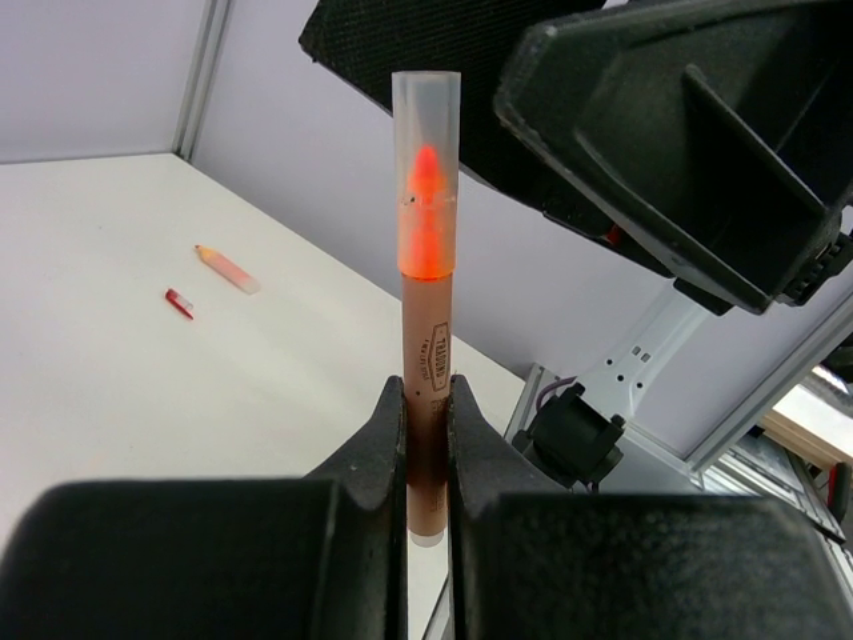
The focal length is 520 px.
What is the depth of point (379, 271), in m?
0.900
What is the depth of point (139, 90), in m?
0.786
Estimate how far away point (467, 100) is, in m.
0.133
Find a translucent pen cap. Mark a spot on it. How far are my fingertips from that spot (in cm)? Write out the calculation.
Where the fingertips would meet: at (428, 388), depth ≈ 14.9 cm
Translucent pen cap: at (424, 94), depth ≈ 9.0 cm
Ahead = object depth − fingertip depth = 9.0 − 14.9 = -5.9 cm
Right of the fingertips ≈ 0.0 cm
Down from the fingertips ≈ -5.8 cm
Straight-line distance = √(ahead² + right² + down²) = √((-5.9)² + 0.0² + (-5.8)²) = 8.3 cm
